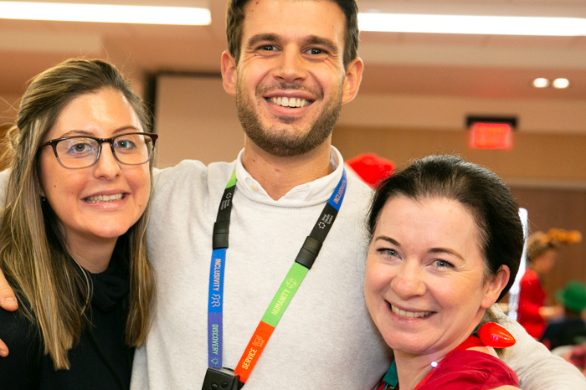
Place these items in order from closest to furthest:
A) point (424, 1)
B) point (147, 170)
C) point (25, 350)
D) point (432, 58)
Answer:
point (25, 350)
point (147, 170)
point (424, 1)
point (432, 58)

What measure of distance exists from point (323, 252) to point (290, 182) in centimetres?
27

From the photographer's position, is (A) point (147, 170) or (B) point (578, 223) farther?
(B) point (578, 223)

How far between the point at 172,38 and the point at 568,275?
6.15 metres

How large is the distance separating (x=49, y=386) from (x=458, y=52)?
21.0ft

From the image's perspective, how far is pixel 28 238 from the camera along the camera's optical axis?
1559 mm

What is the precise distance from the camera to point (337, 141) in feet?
29.4

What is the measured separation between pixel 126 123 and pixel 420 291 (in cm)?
88

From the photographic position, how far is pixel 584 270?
8826 millimetres

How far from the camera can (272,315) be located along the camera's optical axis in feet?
5.24

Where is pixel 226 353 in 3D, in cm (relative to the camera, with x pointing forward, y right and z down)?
(161, -17, 41)

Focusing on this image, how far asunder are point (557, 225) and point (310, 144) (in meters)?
8.06

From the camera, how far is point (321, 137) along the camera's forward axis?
6.03 feet

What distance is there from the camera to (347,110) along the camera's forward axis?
8.88 metres

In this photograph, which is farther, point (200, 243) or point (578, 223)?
point (578, 223)

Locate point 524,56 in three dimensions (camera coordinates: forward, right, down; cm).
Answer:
(704, 252, -151)

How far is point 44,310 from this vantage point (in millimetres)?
1465

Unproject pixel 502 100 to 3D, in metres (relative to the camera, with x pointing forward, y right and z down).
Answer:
(8.93, 2.91, -1.31)

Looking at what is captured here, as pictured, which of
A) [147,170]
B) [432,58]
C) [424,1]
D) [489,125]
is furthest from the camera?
[489,125]

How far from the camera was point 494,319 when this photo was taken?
156 cm

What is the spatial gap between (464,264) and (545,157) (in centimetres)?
827

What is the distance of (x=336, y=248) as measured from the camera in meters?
1.70
